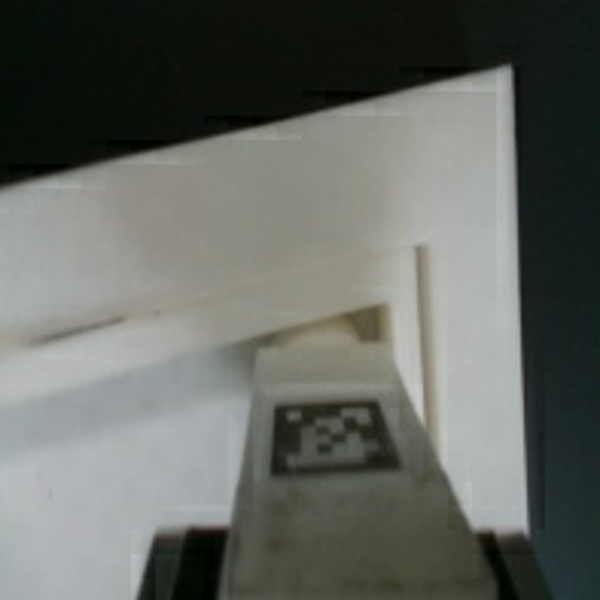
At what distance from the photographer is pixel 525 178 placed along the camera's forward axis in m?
0.13

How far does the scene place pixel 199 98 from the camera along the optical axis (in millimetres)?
132

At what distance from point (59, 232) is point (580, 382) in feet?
0.46

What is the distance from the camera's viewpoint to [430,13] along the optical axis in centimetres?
12.8

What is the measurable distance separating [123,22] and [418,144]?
81 mm

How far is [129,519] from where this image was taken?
145 mm

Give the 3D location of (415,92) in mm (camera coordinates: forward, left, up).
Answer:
(103, -25, 25)

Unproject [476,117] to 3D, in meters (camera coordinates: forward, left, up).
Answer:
(0.103, -0.038, 0.022)

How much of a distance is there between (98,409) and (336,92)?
0.09 metres

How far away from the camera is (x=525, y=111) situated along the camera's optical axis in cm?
13.0

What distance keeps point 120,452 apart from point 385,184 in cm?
8.9

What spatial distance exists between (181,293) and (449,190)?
0.06 m

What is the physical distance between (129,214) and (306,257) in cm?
3.9

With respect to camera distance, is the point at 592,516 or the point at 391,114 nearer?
the point at 391,114

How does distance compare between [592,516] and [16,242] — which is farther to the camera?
[592,516]

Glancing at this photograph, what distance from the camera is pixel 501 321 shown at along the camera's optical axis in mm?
108

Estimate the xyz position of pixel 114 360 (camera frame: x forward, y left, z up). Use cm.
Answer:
(11.1, 4.3, -0.8)

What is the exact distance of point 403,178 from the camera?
105 millimetres

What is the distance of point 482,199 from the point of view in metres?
0.10

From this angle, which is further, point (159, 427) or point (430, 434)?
point (159, 427)

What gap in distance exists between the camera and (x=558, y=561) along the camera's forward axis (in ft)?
0.48
